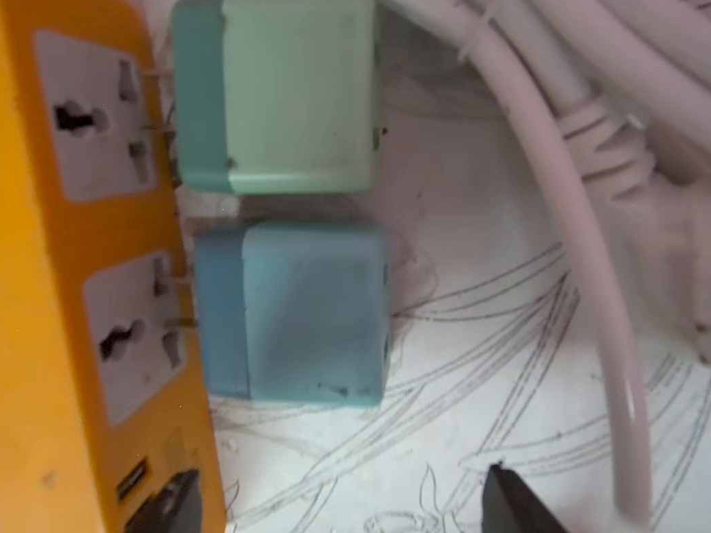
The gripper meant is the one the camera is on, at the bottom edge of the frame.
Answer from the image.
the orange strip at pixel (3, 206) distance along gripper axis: 2.1 centimetres
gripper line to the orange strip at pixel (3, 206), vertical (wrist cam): 5.2 centimetres up
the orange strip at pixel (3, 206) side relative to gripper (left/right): Left
